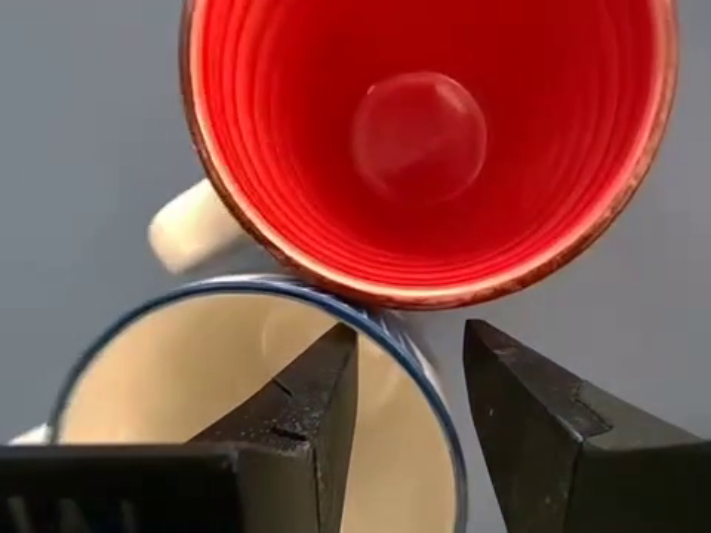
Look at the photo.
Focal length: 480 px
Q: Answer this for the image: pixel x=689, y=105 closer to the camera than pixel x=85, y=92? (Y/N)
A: Y
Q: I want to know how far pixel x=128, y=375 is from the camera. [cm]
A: 12.1 centimeters
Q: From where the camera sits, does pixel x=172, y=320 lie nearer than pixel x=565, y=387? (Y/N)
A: N
